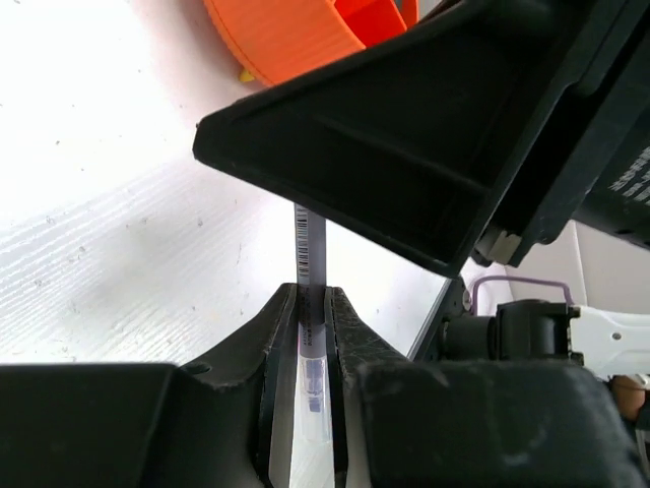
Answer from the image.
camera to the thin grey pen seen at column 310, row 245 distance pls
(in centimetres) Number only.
14.0
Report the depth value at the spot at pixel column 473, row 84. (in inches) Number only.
3.9
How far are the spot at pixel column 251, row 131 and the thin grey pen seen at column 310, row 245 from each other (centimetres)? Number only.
4.7
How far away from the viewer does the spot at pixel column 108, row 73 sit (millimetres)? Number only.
207
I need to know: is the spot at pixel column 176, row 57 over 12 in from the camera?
No.
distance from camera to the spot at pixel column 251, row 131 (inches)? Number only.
4.2
